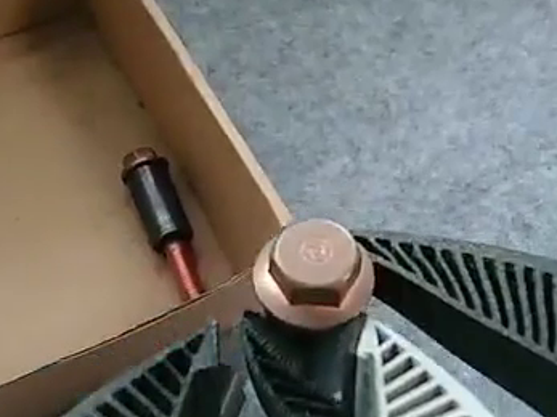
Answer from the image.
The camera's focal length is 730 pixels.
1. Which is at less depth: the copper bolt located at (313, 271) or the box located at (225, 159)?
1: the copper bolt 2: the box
1: the copper bolt
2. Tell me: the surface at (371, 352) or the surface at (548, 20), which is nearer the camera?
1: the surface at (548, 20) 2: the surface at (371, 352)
2: the surface at (371, 352)
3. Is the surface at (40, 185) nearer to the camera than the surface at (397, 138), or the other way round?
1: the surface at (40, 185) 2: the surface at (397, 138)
1: the surface at (40, 185)
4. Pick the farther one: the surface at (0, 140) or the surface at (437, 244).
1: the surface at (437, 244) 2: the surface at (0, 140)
2: the surface at (0, 140)
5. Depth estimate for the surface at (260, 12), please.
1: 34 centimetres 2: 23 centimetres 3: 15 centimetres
1: 34 centimetres
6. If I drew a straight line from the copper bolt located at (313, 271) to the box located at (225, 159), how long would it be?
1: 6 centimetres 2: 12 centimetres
2: 12 centimetres
